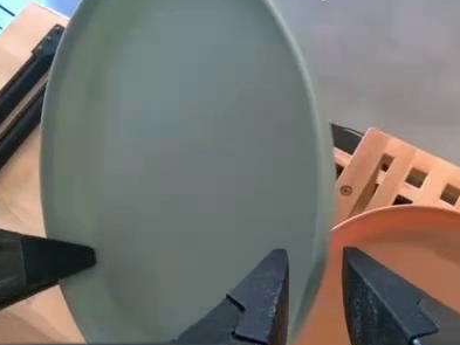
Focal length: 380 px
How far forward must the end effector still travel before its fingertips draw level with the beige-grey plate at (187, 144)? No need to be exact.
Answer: 7 centimeters
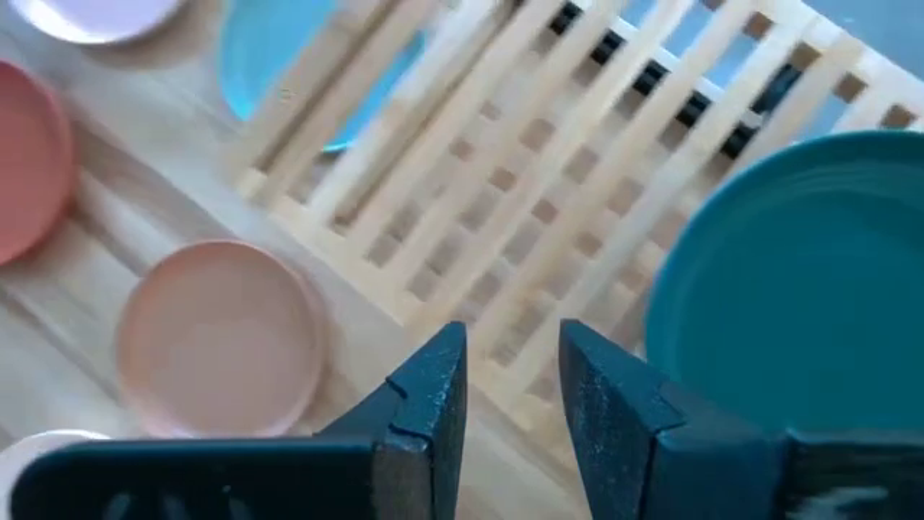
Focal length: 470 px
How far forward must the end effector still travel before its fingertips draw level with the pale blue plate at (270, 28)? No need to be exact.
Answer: 38 centimeters
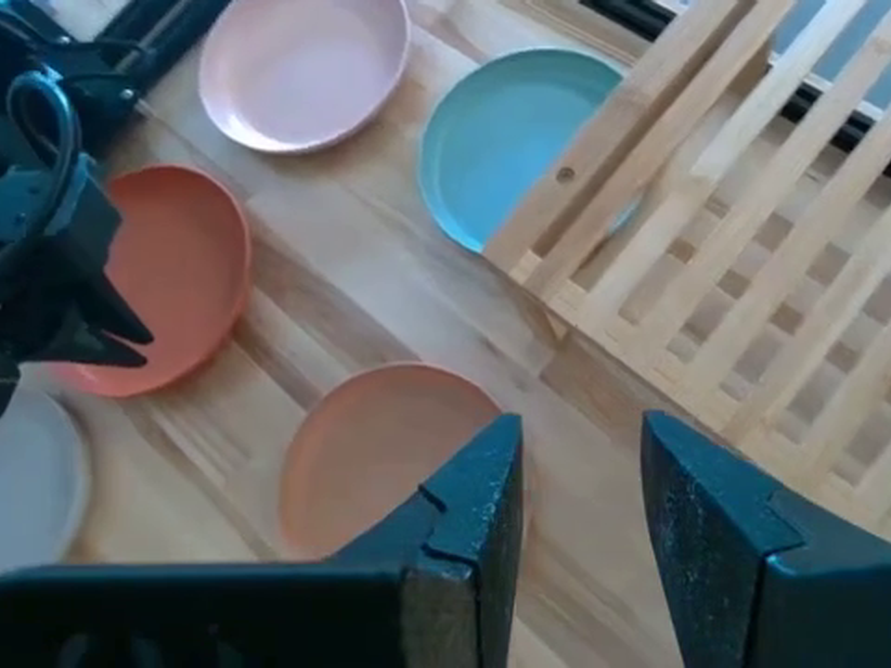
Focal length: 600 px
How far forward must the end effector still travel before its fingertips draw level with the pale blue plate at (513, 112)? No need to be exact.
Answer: 44 centimeters
